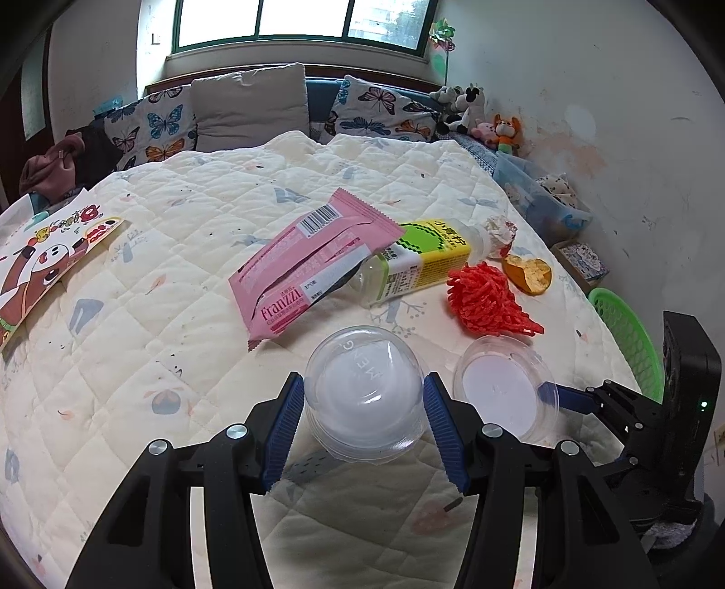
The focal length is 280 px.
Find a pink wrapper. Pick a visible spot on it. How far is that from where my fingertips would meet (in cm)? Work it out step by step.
Where the fingertips would meet: at (360, 381), depth ≈ 13.1 cm
Pink wrapper: at (326, 242), depth ≈ 18.5 cm
Forward = object depth - fingertip depth = 18.5 - 13.1 = 5.4 cm
Right of the fingertips ≈ -2.4 cm
Down from the fingertips ≈ -8.0 cm
Total distance = √(forward² + right² + down²) = √(5.4² + (-2.4)² + (-8.0)²) = 9.9 cm
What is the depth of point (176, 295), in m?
0.208
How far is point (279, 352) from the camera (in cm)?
19.1
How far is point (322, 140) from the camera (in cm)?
125.6
